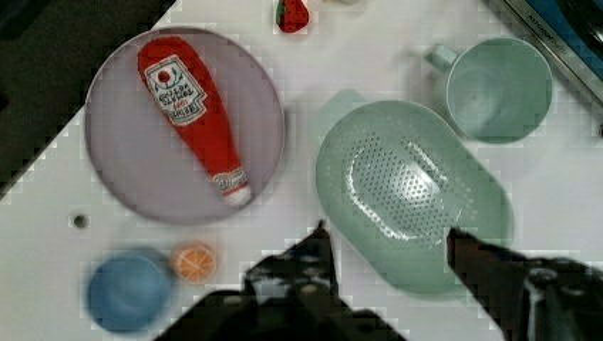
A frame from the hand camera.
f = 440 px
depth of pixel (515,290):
132 mm.
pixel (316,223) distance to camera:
573 mm.
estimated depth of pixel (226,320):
97 mm.
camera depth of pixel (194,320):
98 mm.
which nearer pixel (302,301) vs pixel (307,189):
Pixel (302,301).
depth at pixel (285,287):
111 mm.
